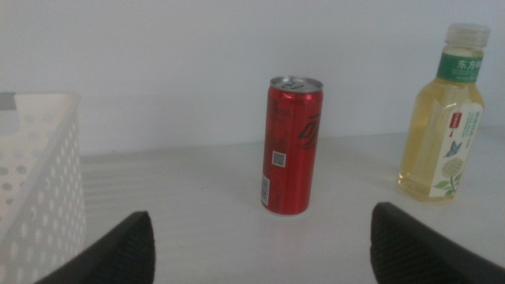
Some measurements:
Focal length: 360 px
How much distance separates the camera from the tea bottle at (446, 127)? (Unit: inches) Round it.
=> 16 in
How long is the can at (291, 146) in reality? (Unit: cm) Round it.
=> 15 cm
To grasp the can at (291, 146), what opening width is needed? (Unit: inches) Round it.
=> 2 in
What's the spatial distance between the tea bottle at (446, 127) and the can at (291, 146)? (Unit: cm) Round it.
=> 18 cm
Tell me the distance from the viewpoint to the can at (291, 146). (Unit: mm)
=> 355 mm
